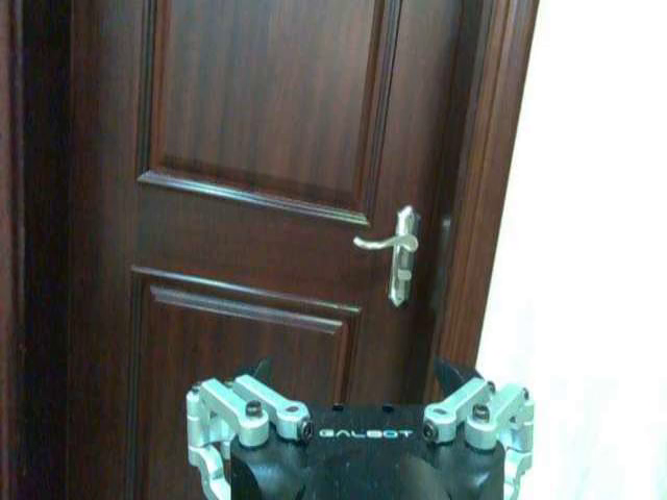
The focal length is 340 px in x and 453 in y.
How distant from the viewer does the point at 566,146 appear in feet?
1.729

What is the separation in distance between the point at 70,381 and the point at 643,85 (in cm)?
105.1

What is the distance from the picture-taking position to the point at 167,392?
64.8 centimetres

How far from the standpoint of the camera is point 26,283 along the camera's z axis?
0.525m

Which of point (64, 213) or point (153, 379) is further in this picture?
point (153, 379)

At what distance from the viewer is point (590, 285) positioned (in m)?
0.555

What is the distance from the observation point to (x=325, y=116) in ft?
1.959

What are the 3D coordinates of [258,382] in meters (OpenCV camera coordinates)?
(-0.034, 0.041, 0.143)

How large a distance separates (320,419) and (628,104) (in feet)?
2.115

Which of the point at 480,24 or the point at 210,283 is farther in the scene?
the point at 210,283

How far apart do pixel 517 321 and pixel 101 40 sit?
78.1 centimetres

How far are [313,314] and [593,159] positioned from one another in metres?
0.504

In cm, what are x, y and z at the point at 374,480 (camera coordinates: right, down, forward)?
(1.1, 5.3, 10.5)

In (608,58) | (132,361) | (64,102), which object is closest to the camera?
(608,58)

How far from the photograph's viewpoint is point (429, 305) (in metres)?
0.583

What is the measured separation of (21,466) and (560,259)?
0.926 meters

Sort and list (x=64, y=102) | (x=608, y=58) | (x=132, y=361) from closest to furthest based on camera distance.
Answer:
(x=608, y=58) < (x=64, y=102) < (x=132, y=361)

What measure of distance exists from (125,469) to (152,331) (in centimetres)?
22.8

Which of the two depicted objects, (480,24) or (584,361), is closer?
(480,24)

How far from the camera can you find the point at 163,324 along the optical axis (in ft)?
2.068

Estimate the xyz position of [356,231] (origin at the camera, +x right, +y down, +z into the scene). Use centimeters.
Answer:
(3.5, -3.1, 62.1)

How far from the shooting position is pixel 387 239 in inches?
23.17

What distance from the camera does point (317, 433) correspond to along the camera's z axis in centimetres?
12.3
